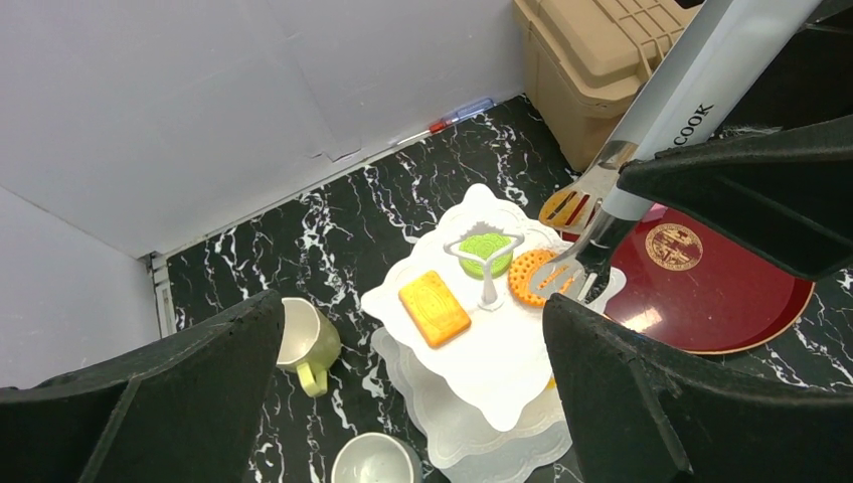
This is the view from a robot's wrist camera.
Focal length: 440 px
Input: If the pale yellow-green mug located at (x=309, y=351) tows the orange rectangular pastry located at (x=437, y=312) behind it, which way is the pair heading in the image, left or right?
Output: left
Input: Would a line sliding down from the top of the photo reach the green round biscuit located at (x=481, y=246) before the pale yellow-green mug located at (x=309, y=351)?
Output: yes
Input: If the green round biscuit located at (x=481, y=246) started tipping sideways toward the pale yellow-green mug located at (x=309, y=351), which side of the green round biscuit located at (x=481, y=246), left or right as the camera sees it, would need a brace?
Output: left
